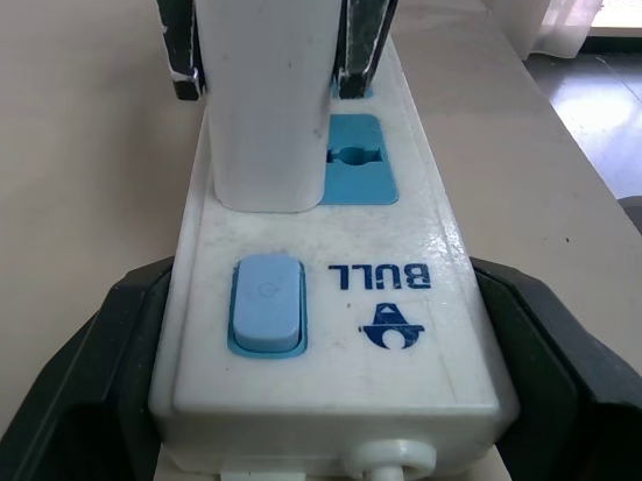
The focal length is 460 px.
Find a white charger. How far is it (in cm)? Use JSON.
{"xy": [266, 86], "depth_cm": 7.5}
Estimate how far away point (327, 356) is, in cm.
7.4
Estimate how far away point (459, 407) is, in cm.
6.9
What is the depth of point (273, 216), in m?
0.094
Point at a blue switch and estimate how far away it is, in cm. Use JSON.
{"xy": [266, 304], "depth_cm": 7.7}
